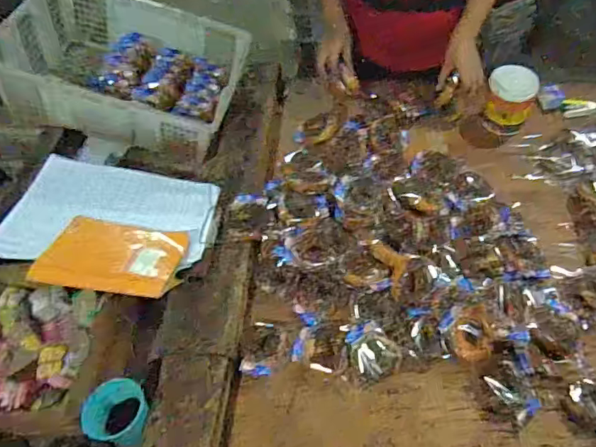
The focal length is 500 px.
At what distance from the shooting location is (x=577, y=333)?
0.822 meters

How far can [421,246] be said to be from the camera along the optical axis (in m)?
0.953

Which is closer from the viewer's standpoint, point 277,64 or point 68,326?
point 68,326

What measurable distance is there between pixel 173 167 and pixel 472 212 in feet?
2.194

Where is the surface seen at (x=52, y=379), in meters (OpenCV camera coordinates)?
(-0.388, 0.248, 0.885)

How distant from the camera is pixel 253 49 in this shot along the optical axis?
1331 millimetres

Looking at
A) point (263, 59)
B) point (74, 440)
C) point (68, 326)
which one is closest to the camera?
point (74, 440)

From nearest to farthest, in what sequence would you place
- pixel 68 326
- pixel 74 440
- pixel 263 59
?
pixel 74 440, pixel 68 326, pixel 263 59

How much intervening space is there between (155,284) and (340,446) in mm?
406

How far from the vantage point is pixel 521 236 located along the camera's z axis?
3.099 ft

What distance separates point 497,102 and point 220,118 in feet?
2.095

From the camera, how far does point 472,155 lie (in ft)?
3.784

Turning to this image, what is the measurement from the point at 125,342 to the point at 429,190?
0.633 meters

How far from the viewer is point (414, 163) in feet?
3.627

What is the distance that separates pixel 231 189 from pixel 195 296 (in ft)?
0.896

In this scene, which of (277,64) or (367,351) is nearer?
(367,351)

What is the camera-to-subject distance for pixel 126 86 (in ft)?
3.836

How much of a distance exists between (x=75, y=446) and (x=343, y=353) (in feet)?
1.373

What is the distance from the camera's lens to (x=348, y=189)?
3.357 ft

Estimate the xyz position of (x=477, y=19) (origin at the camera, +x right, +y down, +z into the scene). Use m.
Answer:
(0.422, -0.482, 1.121)

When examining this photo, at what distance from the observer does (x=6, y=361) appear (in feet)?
3.035

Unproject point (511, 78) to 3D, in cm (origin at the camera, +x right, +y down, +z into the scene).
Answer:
(50.0, -33.9, 110.9)

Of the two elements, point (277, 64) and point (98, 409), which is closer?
point (98, 409)
